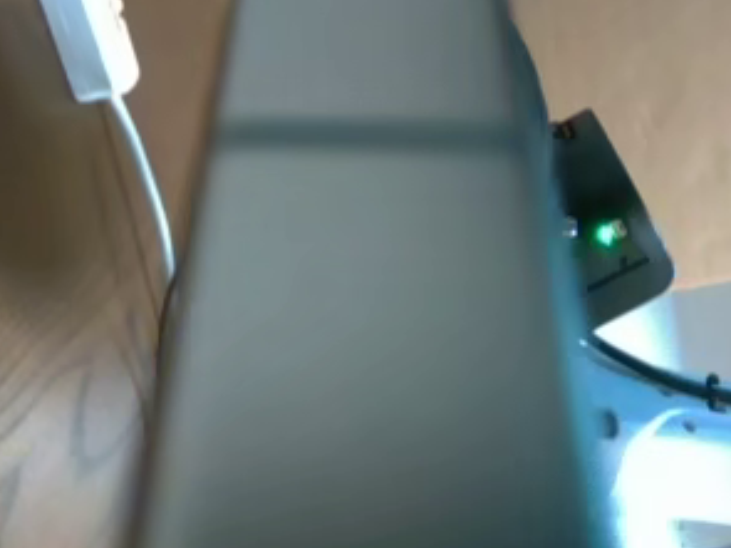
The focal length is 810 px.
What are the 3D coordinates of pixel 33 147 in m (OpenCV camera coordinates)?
(-0.167, -0.063, 0.400)

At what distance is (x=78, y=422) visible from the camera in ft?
1.300

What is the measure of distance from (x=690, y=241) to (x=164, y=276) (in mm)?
649

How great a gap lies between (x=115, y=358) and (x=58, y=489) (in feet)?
0.323

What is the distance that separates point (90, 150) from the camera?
18.37 inches

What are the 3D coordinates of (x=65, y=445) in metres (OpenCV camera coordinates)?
(-0.142, 0.081, 0.379)

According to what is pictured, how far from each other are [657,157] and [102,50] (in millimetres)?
655

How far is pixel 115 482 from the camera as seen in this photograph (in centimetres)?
42.4

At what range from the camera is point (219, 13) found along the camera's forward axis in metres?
0.854

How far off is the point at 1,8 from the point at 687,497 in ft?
1.266

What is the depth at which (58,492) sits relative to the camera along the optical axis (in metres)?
0.367

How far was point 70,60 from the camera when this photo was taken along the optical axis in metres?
0.450

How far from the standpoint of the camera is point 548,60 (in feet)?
2.824

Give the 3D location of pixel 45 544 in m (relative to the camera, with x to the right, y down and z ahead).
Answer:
(-0.139, 0.118, 0.348)

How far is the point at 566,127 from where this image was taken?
271 mm

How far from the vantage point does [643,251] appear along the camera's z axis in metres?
0.270
